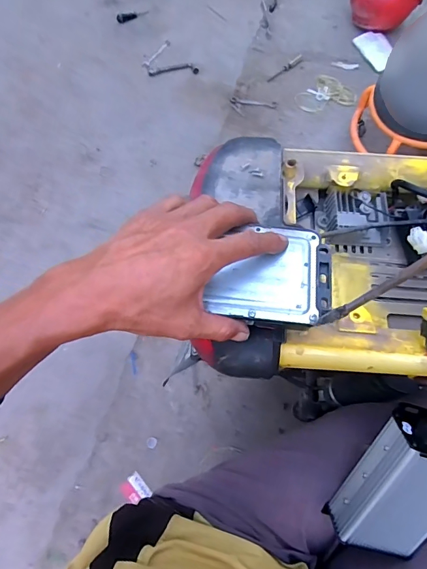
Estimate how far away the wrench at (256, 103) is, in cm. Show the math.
Edges: (230, 100), (276, 106)
Real size parallel to the image plane ≈ 15.3 cm
Apparent size = √((276 - 230)² + (106 - 100)²) = 46 px
Focal length ≈ 400 px
Depth = focal length × real size / apparent size = 400 × 15.3 / 46 = 133.0 cm
